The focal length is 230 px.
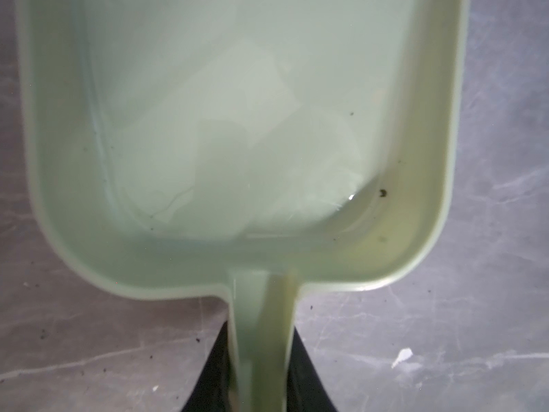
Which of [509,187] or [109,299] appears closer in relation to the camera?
[109,299]

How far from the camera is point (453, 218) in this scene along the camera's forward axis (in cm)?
11.8

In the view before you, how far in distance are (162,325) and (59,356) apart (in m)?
0.05

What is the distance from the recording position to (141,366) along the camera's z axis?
10.4cm

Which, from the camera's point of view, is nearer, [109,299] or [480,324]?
[109,299]

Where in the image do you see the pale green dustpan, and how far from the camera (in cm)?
(240, 142), 8.2 cm

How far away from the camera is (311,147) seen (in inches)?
3.40

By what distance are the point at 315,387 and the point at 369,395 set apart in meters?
0.09

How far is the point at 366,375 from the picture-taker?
0.424ft

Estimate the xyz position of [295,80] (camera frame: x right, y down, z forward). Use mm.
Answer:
(7, -42, 82)

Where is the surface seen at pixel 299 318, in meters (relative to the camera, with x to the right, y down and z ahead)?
(0.011, 0.051, 0.114)

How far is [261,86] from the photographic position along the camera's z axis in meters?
0.08

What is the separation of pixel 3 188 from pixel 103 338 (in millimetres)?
68

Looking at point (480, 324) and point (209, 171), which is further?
point (480, 324)

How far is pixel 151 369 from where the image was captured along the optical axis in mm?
105

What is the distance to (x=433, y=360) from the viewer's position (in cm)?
13.6

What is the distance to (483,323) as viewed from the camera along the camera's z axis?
5.36 inches

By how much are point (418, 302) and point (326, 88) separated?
0.11 meters
